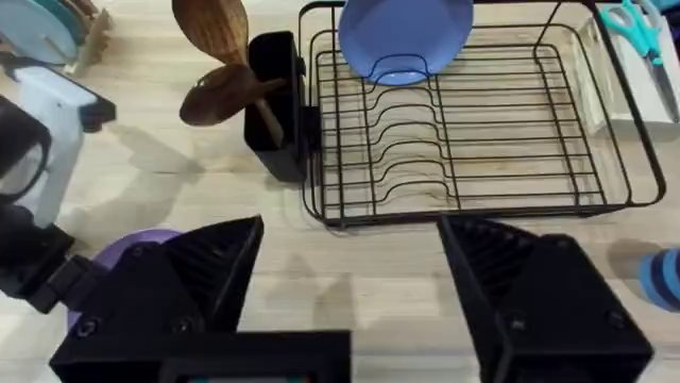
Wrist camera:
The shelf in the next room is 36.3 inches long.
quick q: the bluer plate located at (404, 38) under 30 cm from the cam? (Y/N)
N.
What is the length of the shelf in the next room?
36.3 inches
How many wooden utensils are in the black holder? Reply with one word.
Two
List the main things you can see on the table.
Wire rack, plates, wooden utensils, black holder, scissors, purple round item, blue striped item
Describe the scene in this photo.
A black wire rack stands on a pale wood-look surface, with a blue plate at its far end and a black holder with wooden utensils attached to its left side. Black gripper fingers reach in from the bottom, and another black and white device is at the left. Scissors with teal handles are at the top right, and part of a purple round item shows at the lower left.
